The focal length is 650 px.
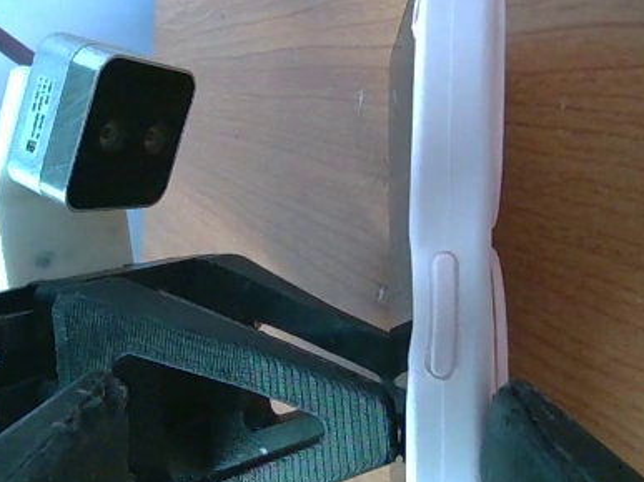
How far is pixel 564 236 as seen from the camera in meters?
0.140

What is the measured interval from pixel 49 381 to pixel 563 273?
12.5 centimetres

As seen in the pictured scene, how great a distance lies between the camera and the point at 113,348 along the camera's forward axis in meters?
0.148

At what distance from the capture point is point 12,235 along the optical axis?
0.582 ft

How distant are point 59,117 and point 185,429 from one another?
0.090 m

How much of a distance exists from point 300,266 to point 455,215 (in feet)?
0.554

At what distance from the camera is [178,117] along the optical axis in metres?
0.192

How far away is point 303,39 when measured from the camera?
0.252m

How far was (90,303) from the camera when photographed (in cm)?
14.8

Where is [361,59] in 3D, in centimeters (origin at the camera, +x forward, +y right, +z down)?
(21.3, 1.3, -6.1)

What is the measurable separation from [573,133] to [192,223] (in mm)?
300

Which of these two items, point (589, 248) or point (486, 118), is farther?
point (589, 248)

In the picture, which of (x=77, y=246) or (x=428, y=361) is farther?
(x=77, y=246)

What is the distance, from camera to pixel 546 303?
145 mm

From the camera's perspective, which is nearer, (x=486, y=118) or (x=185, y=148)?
(x=486, y=118)

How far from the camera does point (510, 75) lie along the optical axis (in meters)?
0.152

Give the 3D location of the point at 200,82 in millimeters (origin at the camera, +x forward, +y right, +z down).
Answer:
(386, -74, -96)

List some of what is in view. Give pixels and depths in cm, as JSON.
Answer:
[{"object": "case", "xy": [455, 167], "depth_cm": 9.4}]
